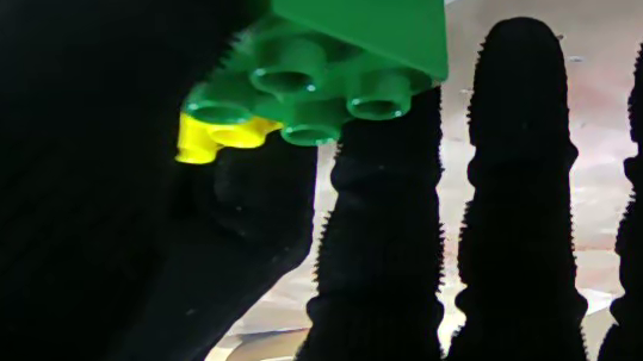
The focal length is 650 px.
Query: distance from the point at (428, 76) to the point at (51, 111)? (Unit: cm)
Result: 5.8 centimetres
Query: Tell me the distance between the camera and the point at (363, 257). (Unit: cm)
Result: 12.1 centimetres
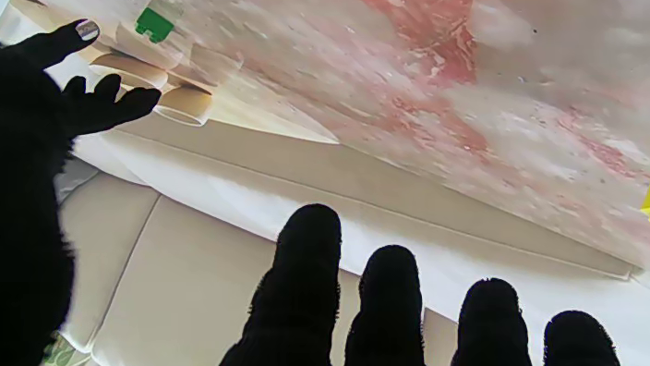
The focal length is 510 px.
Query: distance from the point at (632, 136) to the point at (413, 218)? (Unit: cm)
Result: 32.4 centimetres
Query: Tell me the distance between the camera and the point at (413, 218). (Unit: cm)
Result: 54.8 centimetres
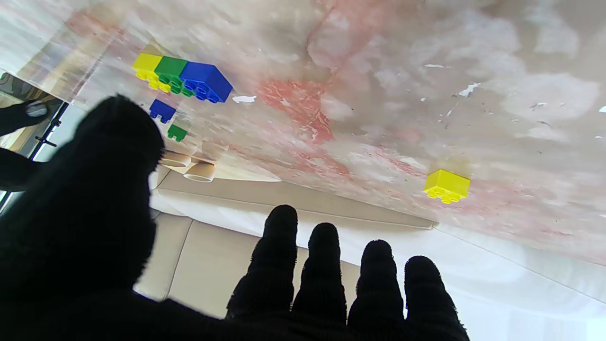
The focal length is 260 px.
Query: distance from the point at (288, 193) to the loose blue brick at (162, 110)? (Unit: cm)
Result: 31.0 centimetres
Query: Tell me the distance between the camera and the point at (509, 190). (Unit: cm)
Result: 25.0 centimetres
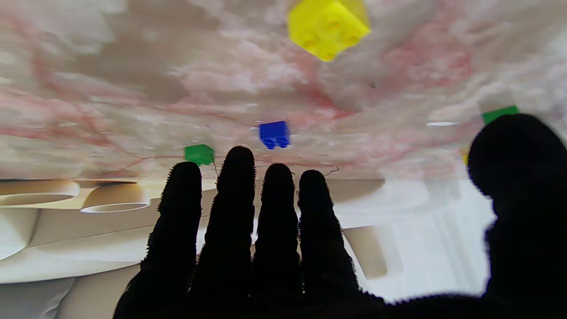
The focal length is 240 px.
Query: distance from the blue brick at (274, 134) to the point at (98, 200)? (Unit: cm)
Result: 45.6 centimetres
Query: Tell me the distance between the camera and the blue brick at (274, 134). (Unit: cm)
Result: 28.1 centimetres
